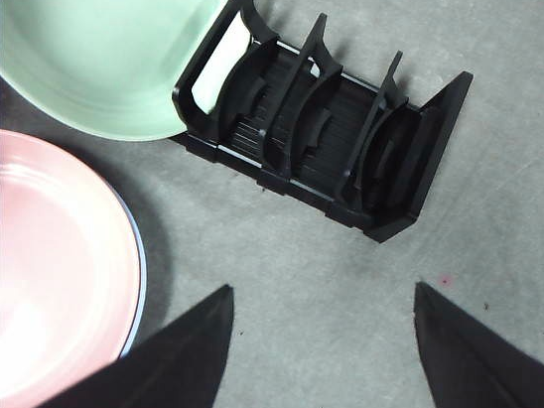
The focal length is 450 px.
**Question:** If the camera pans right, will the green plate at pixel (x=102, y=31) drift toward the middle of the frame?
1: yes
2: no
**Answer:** 2

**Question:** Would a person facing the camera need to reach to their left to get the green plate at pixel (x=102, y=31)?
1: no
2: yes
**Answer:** 1

